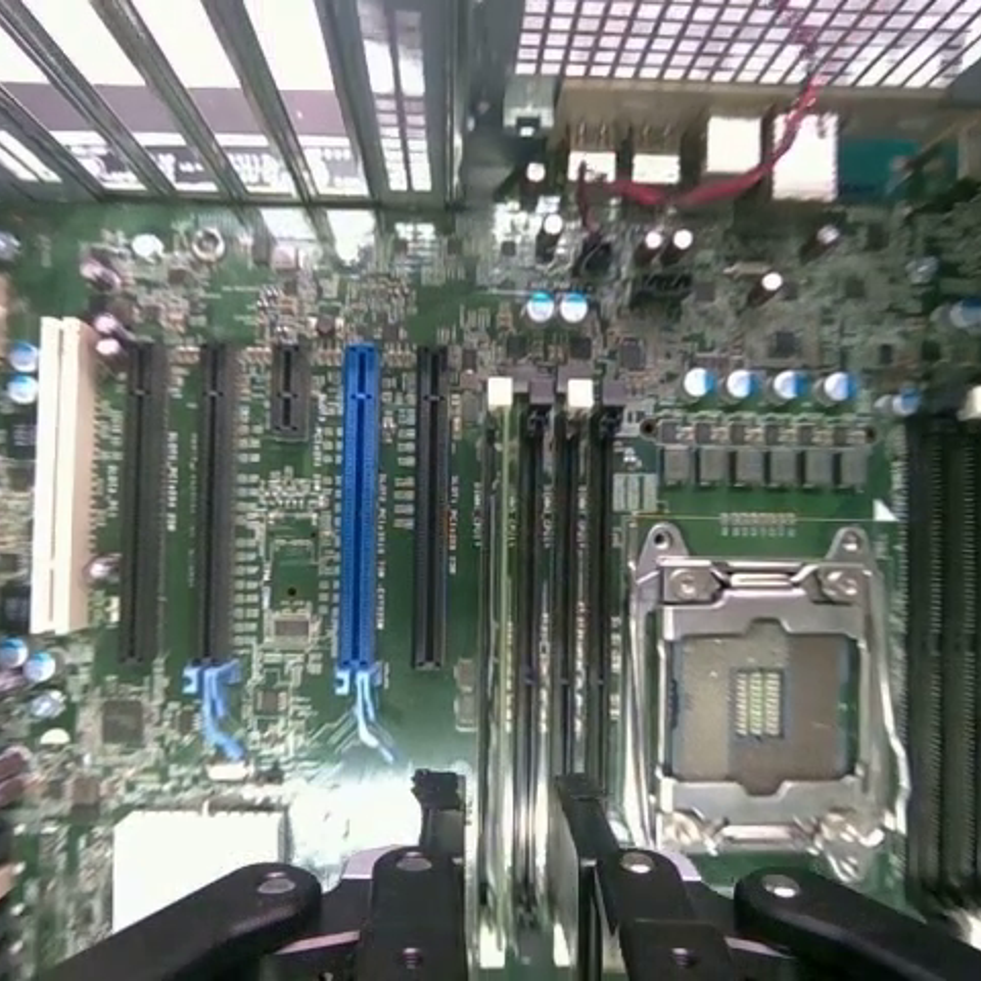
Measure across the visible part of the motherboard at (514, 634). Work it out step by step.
Physical size ≈ 21.0 cm
Edges: (499, 205), (525, 928)
Size in the image = √((525 − 499)² + (928 − 205)²) = 723 px
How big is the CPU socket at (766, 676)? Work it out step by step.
Physical size ≈ 8.3 cm
Edges: (762, 851), (769, 561)
Size in the image = √((769 − 762)² + (851 − 561)²) = 290 px
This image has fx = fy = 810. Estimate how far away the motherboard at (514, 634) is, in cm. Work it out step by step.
Distance = focal length × physical size / size in the image = 810 × 21.0 / 723 = 23.5 cm
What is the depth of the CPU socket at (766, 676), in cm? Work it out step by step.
Distance = focal length × physical size / size in the image = 810 × 8.3 / 290 = 23.2 cm
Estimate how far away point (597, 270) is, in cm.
23.3
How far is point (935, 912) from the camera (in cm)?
22.5
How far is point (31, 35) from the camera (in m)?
0.156
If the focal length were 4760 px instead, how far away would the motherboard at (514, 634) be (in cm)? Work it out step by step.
Distance = focal length × physical size / size in the image = 4760 × 21.0 / 723 = 138.3 cm
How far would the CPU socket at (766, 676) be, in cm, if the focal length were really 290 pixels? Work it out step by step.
Distance = focal length × physical size / size in the image = 290 × 8.3 / 290 = 8.3 cm
